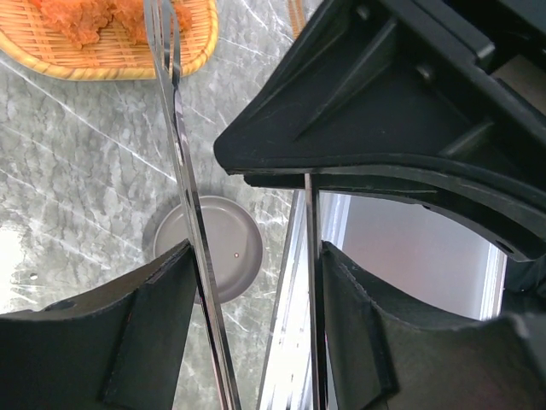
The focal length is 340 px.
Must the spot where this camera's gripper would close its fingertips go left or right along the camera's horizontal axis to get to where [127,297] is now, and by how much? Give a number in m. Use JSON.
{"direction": "left", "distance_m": 0.029}

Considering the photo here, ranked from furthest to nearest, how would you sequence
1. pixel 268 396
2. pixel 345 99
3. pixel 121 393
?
pixel 268 396, pixel 345 99, pixel 121 393

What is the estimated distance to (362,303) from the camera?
3.17 inches

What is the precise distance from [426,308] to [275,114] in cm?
8.0

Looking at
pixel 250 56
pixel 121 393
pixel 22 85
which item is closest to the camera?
pixel 121 393

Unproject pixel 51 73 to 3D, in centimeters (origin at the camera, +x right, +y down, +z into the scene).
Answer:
(-18.0, -10.9, 27.0)

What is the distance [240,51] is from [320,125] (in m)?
0.316

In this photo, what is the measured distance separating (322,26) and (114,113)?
270 mm

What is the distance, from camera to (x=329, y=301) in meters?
0.120

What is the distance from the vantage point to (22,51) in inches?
10.21

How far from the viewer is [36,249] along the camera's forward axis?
289mm

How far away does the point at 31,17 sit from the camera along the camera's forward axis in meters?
0.270

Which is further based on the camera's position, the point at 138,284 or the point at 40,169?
the point at 40,169

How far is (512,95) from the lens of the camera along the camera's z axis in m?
0.075

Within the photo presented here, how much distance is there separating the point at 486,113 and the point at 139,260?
12.69 inches

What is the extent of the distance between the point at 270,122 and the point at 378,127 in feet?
0.128

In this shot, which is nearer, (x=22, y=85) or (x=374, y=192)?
(x=374, y=192)

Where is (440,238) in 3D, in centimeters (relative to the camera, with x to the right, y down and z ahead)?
(30.2, 5.6, 59.4)

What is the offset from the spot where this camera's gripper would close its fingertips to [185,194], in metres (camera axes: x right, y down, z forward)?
(-0.032, -0.023, -0.002)

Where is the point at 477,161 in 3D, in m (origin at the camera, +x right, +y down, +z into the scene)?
(0.054, -0.012, 0.087)

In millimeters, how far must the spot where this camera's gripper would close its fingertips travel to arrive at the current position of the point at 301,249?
293

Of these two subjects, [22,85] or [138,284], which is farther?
[22,85]

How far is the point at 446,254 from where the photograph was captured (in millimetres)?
603

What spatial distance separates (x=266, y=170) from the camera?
122 mm

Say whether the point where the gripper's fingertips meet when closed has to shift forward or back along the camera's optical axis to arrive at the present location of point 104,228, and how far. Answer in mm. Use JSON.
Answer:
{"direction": "forward", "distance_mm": 167}

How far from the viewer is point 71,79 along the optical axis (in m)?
0.280

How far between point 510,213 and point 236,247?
304mm
